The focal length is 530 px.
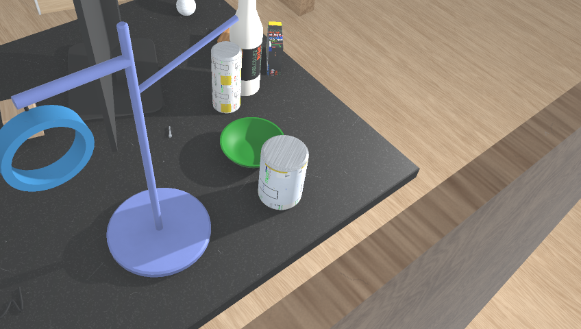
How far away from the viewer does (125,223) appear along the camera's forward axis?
81.6cm

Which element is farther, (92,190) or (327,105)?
(327,105)

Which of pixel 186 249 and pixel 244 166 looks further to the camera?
pixel 244 166

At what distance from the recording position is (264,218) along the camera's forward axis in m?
0.862

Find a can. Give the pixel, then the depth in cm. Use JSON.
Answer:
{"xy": [282, 171], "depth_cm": 79.2}

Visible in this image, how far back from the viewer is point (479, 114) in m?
2.288

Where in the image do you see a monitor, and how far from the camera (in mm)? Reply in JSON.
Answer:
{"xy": [96, 42], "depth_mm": 722}

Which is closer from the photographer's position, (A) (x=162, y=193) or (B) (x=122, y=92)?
(A) (x=162, y=193)

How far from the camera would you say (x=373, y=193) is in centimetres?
91.4

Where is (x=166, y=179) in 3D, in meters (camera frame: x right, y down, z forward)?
(-0.209, 0.026, 0.892)

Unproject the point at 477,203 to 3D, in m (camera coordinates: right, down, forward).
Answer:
(0.085, 0.018, 0.242)

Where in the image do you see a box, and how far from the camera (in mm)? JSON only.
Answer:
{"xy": [274, 48], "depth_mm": 1028}

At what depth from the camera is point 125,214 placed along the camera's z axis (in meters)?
0.825

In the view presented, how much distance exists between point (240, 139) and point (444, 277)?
668 mm

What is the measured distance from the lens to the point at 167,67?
60.4cm

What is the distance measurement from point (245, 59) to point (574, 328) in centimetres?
142.3

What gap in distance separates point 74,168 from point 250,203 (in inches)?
13.79

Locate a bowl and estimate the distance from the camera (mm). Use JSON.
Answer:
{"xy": [247, 140], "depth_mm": 960}

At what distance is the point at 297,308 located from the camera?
0.201m

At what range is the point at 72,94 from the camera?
98.3 cm

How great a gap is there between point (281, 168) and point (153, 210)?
0.198m
